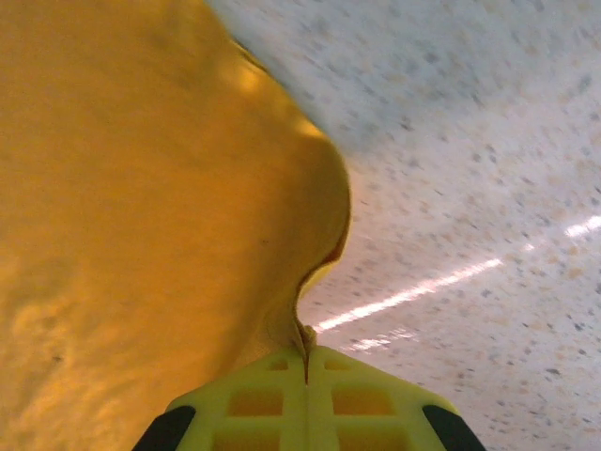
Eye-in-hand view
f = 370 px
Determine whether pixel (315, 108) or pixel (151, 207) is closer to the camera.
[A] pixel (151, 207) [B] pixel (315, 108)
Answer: [B]
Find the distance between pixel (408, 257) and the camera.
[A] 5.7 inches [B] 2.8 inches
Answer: [A]
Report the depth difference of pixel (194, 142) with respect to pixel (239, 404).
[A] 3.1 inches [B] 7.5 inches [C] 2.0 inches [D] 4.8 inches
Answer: [A]
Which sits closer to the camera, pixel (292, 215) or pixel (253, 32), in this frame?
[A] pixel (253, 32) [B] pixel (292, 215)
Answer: [A]
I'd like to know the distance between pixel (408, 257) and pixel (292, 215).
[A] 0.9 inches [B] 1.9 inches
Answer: [B]
